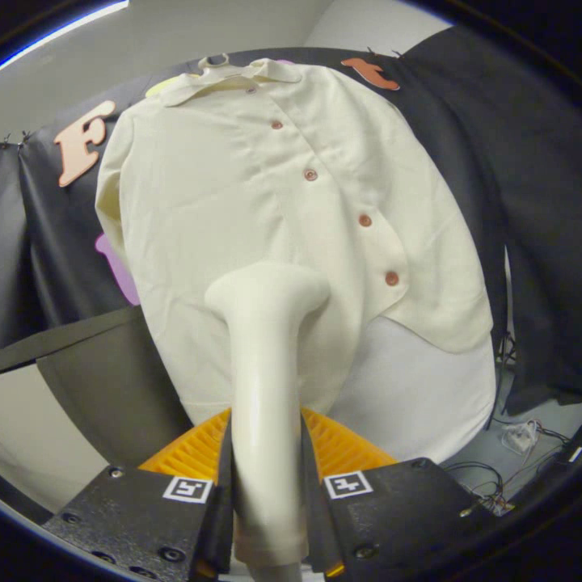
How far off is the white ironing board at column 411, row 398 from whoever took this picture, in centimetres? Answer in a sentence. The camera is 24.6 cm from the white ironing board at column 411, row 398.
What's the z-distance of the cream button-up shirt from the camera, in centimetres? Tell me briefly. Close to 25.7 cm.
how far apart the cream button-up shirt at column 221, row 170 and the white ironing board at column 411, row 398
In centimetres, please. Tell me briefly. 35.7 cm
